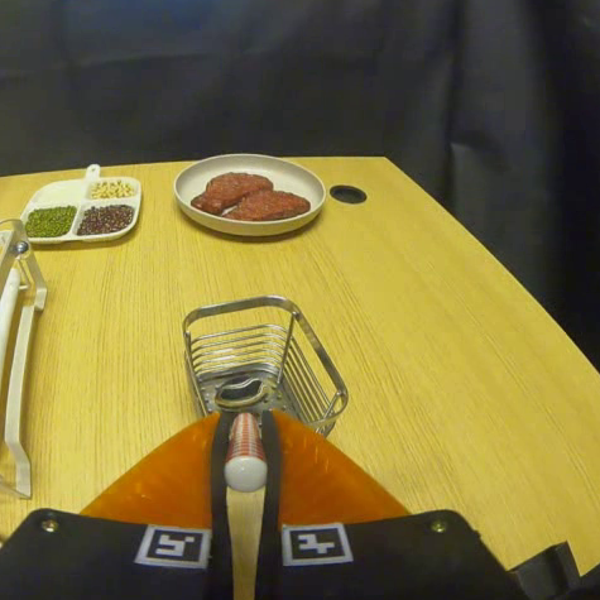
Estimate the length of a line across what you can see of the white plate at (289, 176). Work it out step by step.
True size ~ 20.4 cm
Opposite edges: (176, 195), (325, 195)
Size in pixels = 325 - 176 = 149 px
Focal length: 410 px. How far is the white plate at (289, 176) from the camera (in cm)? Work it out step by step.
Depth = focal length * true size / size in pixels = 410 * 20.4 / 149 = 56.1 cm
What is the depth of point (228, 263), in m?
0.45
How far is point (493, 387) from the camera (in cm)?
29.2
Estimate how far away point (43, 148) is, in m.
0.73
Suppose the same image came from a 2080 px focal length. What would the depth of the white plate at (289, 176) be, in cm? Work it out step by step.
Depth = focal length * true size / size in pixels = 2080 * 20.4 / 149 = 284.8 cm
